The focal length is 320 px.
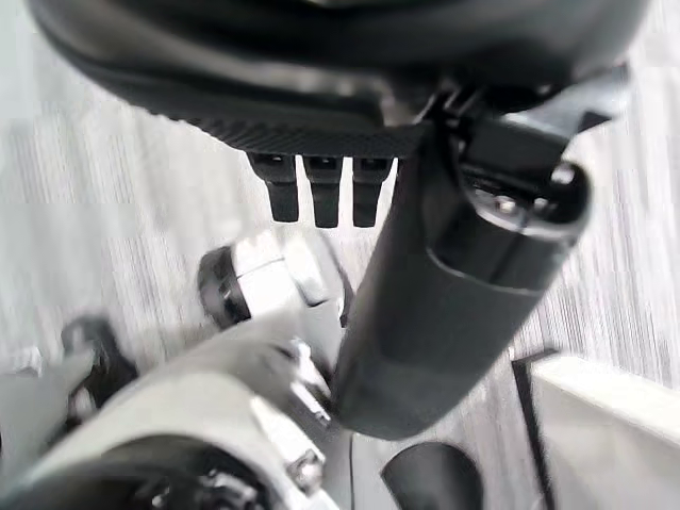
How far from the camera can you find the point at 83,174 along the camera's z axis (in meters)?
0.556

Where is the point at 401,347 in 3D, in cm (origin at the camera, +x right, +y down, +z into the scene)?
(1.4, 2.0, 7.0)

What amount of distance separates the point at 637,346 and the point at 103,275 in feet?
3.457

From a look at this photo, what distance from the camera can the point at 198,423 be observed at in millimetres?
118

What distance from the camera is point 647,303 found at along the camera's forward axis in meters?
0.664

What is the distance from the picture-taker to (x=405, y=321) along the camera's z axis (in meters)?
0.065

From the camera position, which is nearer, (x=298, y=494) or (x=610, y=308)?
(x=298, y=494)

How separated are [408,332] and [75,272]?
0.665 metres

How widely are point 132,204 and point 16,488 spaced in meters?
0.550

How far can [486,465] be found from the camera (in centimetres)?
61.9

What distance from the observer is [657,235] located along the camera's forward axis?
668 millimetres

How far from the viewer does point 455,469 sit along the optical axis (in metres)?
0.594

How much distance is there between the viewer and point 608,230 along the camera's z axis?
2.138 feet

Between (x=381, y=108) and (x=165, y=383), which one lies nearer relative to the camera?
(x=381, y=108)

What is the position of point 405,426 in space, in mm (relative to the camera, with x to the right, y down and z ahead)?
(20, 51, 94)

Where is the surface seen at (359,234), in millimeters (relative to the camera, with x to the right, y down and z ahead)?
(35, -36, 587)

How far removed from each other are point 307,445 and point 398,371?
0.240 ft

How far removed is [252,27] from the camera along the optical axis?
1.80 inches

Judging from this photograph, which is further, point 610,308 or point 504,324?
point 610,308

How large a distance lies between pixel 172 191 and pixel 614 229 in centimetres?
86.2

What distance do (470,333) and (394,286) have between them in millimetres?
17

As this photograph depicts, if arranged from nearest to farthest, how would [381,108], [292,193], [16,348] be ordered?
[381,108]
[292,193]
[16,348]

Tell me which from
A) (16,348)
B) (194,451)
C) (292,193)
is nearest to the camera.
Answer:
(194,451)
